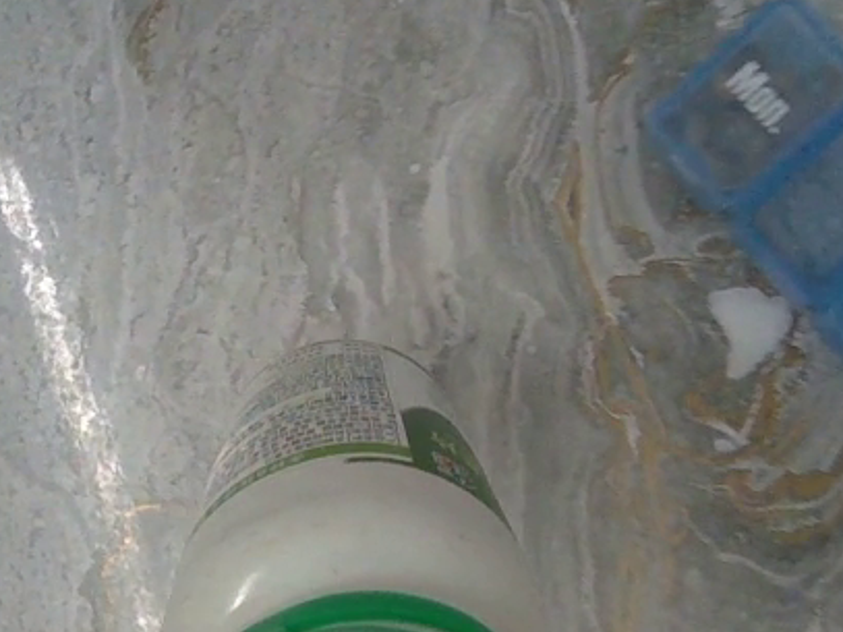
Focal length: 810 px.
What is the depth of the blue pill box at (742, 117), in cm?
16.2
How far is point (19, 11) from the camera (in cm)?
21.0
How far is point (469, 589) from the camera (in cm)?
8.7
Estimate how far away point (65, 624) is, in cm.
22.2
